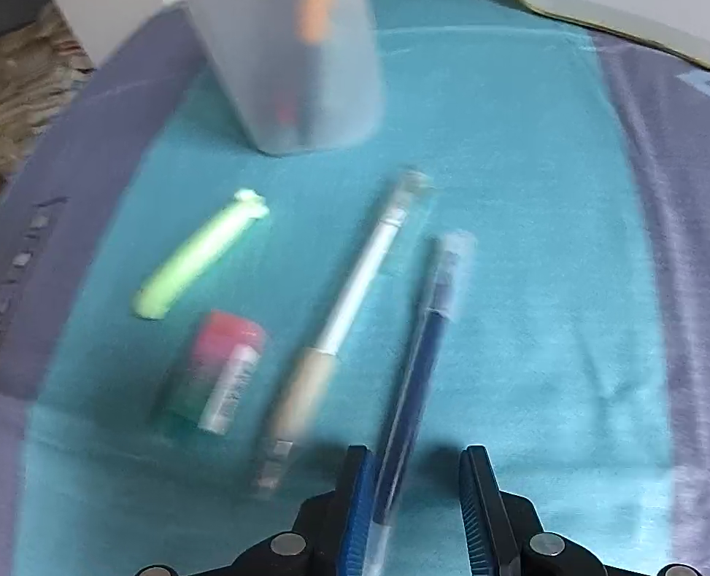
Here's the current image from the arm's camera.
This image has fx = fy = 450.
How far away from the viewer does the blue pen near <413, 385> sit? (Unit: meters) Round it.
0.13 m
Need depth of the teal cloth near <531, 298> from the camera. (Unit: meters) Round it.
0.14 m
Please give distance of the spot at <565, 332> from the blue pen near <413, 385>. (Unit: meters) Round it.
0.05 m
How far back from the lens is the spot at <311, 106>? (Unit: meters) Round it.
0.18 m
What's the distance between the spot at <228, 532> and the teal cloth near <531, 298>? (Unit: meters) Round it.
0.12 m
